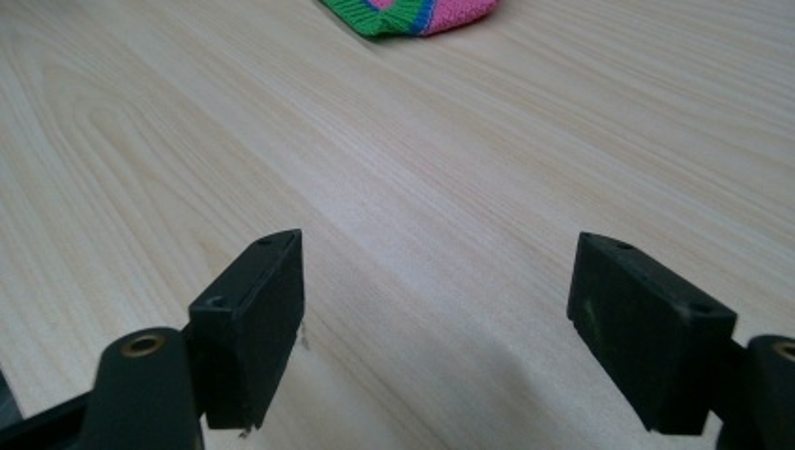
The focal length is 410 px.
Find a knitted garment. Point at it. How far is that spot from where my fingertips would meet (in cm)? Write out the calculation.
Where the fingertips would meet: pixel (429, 248), depth ≈ 11.2 cm
Knitted garment: pixel (375, 23), depth ≈ 21.6 cm
Ahead = object depth − fingertip depth = 21.6 − 11.2 = 10.4 cm
Right of the fingertips ≈ -2.0 cm
Down from the fingertips ≈ -11.4 cm
Total distance = √(ahead² + right² + down²) = √(10.4² + (-2.0)² + (-11.4)²) = 15.6 cm
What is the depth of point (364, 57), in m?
0.21
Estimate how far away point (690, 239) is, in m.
0.15
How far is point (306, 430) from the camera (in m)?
0.12
